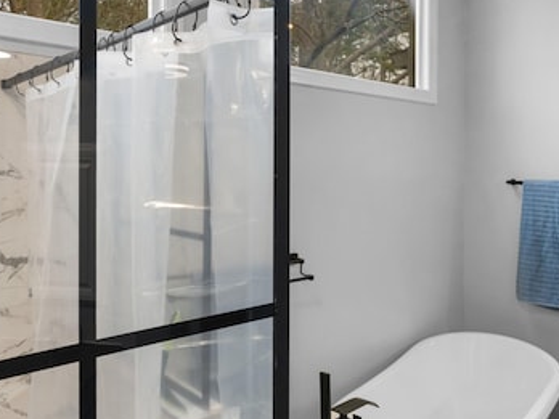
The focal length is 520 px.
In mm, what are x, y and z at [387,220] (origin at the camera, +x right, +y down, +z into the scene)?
(529, 49, 2718)

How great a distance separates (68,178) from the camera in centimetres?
94

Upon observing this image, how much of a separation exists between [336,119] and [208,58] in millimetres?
1279

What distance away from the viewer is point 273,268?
4.16ft

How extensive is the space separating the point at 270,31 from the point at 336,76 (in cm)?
118

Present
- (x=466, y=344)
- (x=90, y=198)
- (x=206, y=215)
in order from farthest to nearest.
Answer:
(x=466, y=344)
(x=206, y=215)
(x=90, y=198)

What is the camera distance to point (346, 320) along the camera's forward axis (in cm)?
250

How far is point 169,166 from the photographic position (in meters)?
1.10

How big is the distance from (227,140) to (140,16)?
1.62ft

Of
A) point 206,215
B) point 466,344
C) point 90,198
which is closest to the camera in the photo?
point 90,198

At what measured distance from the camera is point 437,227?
305 centimetres

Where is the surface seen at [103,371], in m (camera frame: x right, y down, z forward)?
(-0.34, 0.31, 1.00)

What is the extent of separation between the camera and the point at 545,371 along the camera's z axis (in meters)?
2.58

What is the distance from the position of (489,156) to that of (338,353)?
149 cm

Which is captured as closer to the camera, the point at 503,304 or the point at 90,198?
the point at 90,198

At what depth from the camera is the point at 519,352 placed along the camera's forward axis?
276 centimetres

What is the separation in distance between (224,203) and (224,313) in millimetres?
253

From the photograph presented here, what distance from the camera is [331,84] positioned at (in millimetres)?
2330

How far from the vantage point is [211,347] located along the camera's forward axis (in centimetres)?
120

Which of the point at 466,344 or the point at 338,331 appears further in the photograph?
the point at 466,344

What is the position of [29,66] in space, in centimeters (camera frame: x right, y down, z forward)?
(-60, -34, 116)

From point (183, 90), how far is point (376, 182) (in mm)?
1652
